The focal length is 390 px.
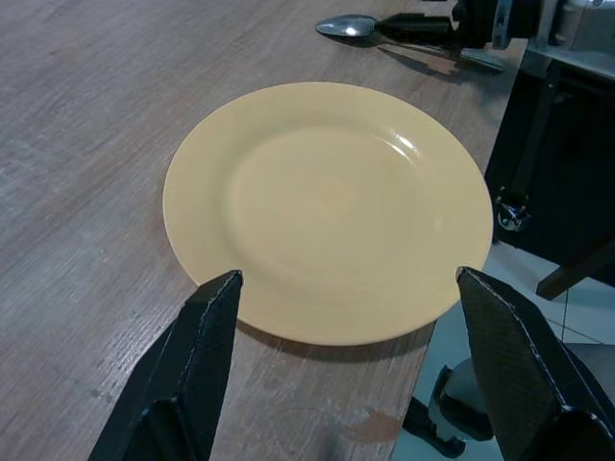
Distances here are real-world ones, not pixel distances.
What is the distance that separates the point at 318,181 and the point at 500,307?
18.9 centimetres

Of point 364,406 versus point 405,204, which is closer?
point 364,406

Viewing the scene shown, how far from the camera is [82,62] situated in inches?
12.71

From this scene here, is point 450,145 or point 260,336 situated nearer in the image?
point 260,336

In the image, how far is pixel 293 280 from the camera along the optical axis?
221 mm

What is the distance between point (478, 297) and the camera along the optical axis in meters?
0.095

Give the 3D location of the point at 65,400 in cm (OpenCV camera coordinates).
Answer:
(-11.5, 8.1, 18.3)

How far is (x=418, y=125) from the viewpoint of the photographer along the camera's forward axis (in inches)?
11.12

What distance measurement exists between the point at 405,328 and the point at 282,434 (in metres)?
0.079

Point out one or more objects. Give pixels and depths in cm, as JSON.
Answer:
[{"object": "plate", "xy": [327, 206], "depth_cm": 25.3}]

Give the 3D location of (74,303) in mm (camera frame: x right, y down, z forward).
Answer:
(-127, 41, 209)

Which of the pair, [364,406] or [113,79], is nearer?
[364,406]

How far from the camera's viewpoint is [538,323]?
0.078m

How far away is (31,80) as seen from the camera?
306 mm

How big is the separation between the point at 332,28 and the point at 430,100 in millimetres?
121

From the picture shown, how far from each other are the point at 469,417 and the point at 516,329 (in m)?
0.505

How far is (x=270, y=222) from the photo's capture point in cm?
24.4

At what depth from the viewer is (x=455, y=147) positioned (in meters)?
0.270
